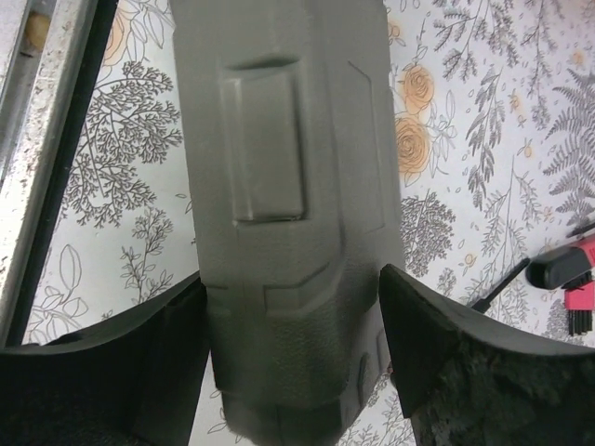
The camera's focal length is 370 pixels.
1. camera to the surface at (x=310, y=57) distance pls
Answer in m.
0.095
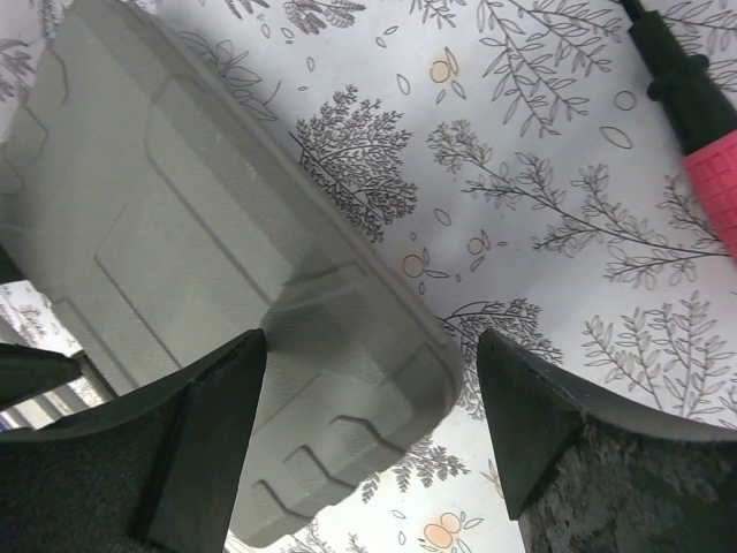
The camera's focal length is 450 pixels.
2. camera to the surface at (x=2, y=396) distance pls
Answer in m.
0.182
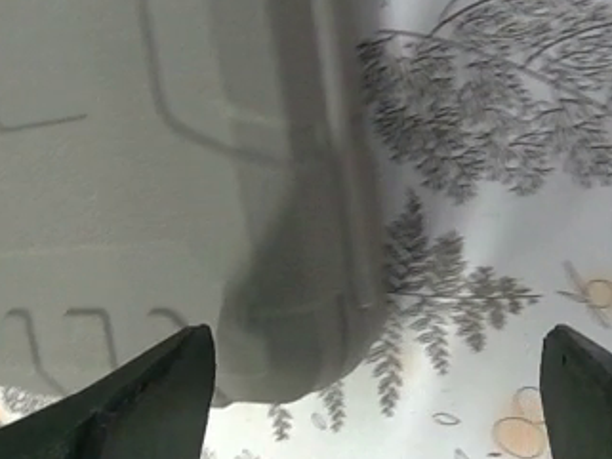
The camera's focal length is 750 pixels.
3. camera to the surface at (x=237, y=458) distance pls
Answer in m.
0.229
